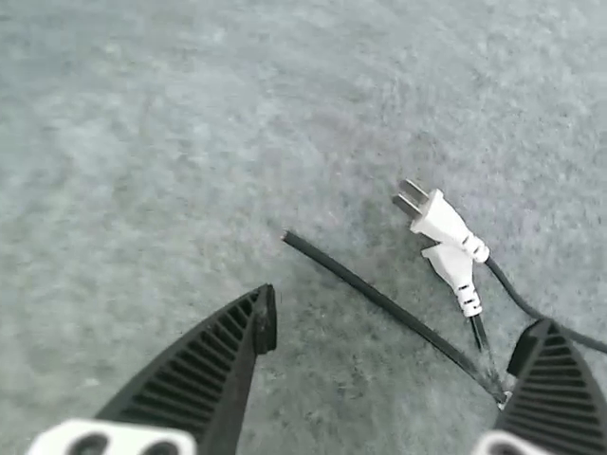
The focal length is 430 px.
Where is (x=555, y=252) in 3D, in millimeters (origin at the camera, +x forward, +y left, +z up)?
(226, -128, -13)

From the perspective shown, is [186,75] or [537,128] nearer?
[186,75]

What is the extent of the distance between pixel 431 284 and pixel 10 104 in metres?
0.196

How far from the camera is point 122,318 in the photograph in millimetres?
165

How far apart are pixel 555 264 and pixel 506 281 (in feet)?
0.133

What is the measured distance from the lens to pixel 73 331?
16.0 cm

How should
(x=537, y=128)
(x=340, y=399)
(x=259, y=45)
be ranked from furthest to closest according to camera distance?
(x=537, y=128) > (x=259, y=45) > (x=340, y=399)

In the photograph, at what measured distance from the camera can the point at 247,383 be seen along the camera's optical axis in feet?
0.352

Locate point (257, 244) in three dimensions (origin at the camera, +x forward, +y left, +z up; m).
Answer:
(0.185, 0.024, -0.007)

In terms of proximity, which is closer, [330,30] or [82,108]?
[82,108]

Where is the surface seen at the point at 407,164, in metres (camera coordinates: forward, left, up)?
(0.215, -0.048, 0.032)

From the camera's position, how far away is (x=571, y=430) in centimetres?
7.9

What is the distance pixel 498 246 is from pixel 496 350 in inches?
2.00

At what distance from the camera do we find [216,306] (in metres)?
0.175

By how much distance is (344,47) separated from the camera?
0.221m

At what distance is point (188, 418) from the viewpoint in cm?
8.3

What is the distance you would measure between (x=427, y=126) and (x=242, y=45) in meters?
0.102

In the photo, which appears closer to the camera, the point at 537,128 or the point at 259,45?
the point at 259,45

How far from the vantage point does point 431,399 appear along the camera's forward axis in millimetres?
189

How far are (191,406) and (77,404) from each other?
9.7 cm

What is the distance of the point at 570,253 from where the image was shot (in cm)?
22.9

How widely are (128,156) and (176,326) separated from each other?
74 mm

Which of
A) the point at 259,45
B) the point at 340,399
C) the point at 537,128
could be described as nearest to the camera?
the point at 340,399
